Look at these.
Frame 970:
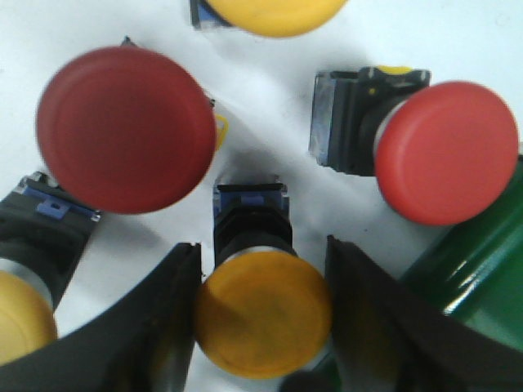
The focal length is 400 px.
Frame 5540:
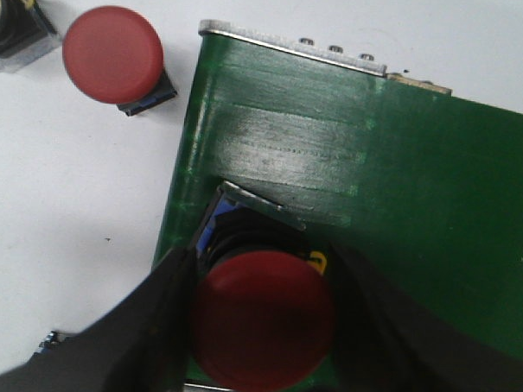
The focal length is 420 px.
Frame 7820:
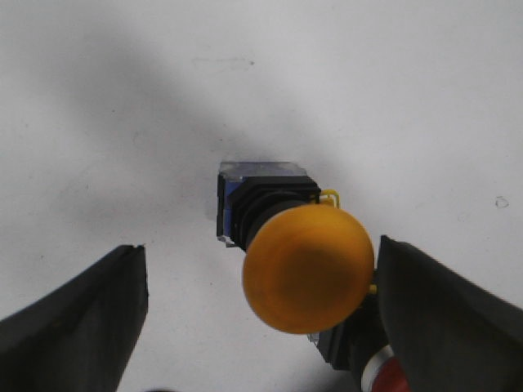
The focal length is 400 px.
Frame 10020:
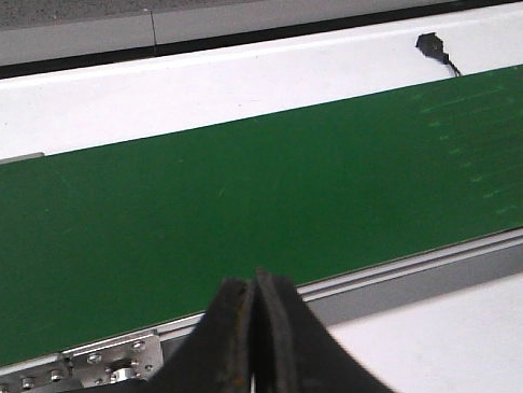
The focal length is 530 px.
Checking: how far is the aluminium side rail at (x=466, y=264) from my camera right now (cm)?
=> Approximately 36.2 cm
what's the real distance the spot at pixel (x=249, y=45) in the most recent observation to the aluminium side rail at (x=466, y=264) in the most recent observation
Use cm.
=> Approximately 33.6 cm
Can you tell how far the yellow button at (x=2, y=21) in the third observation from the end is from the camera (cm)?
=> Approximately 17.9 cm
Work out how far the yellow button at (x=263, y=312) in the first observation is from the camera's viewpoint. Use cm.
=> Approximately 10.1 cm
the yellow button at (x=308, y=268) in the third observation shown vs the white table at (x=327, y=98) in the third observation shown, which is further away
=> The white table
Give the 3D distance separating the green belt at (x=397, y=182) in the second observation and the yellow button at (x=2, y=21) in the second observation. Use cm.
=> Approximately 18.6 cm
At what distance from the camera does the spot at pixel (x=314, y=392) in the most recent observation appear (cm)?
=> Approximately 7.3 cm
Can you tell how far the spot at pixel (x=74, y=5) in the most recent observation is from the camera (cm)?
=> Approximately 48.6 cm
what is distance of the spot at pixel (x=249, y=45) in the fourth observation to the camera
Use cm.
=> Approximately 57.6 cm
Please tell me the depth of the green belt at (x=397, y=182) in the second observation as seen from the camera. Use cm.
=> Approximately 19.2 cm
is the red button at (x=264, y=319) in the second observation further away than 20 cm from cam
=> No
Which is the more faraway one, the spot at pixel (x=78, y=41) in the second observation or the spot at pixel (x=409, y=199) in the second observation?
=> The spot at pixel (x=409, y=199) in the second observation
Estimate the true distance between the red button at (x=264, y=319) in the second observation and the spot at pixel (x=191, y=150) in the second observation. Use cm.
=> Approximately 9.7 cm
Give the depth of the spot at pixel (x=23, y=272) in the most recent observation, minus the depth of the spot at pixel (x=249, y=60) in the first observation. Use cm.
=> 15.9 cm
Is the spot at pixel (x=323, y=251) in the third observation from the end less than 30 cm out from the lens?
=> Yes
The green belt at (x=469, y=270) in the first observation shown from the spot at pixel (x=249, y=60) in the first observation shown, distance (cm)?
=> Approximately 10.7 cm
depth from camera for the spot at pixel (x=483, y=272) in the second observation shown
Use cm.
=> Approximately 20.2 cm
